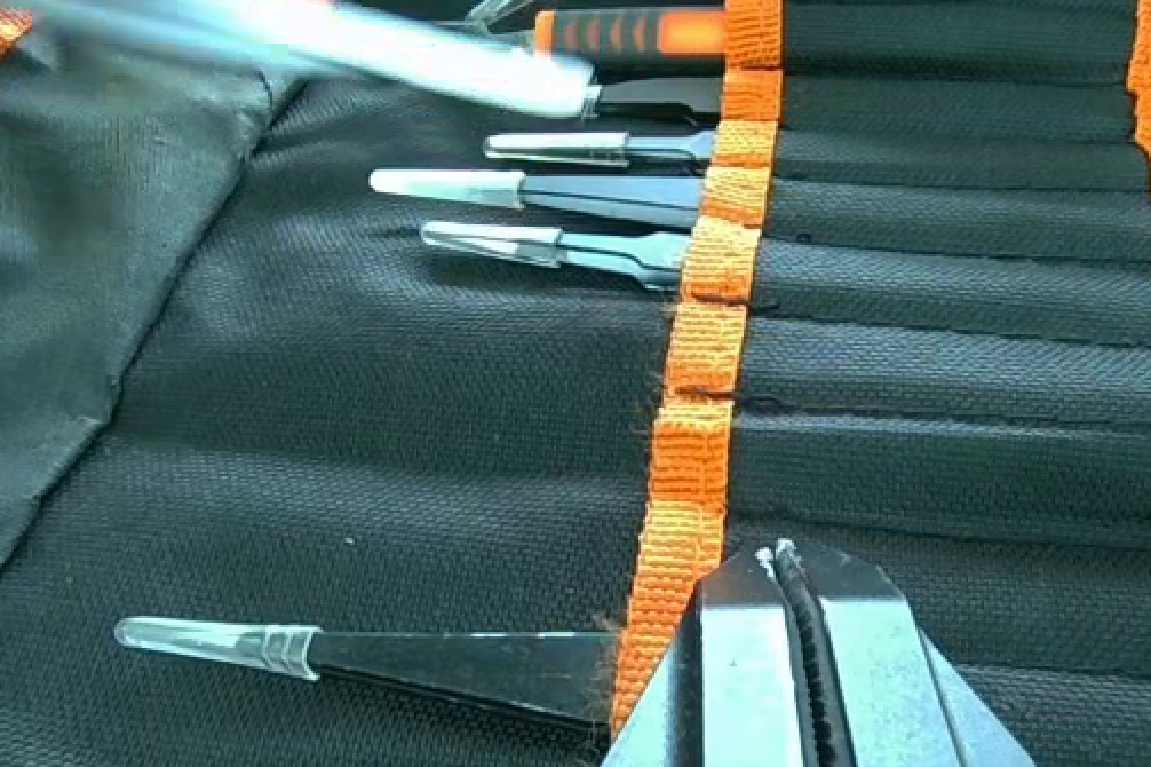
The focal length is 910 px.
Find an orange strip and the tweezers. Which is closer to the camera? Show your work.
Orange strip: at (678, 536), depth ≈ 10.9 cm
Tweezers: at (653, 200), depth ≈ 14.2 cm
Comparison: 10.9 < 14.2
Closer to the camera: orange strip
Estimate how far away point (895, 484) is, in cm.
11.1
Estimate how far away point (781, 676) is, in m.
0.07
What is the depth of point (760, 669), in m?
0.07
